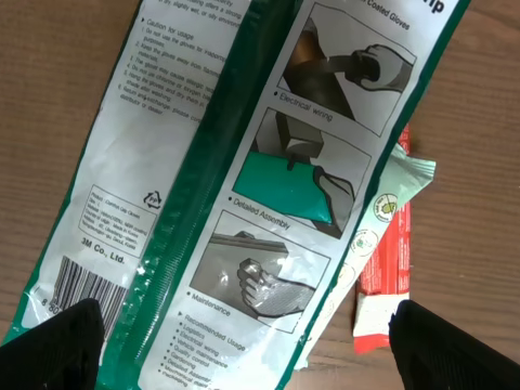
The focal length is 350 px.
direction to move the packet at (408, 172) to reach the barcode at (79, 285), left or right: left
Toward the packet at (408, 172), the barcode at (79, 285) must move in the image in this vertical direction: up.
